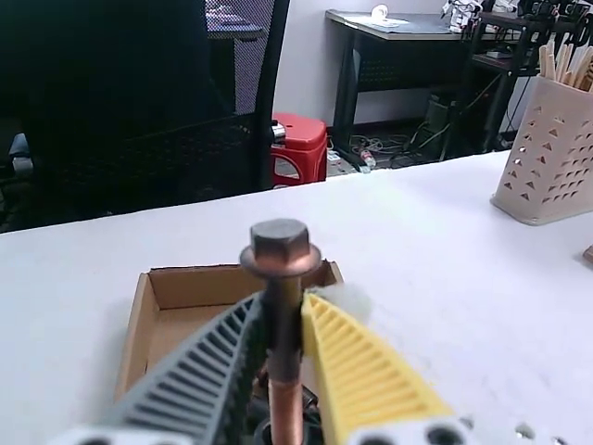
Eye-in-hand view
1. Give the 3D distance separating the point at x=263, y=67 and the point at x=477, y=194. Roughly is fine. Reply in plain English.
roughly 511 mm
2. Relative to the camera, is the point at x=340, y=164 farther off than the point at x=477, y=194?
yes
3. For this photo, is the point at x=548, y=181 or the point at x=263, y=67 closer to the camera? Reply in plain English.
Closer: the point at x=548, y=181
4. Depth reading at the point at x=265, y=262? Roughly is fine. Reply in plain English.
114 mm from the camera.
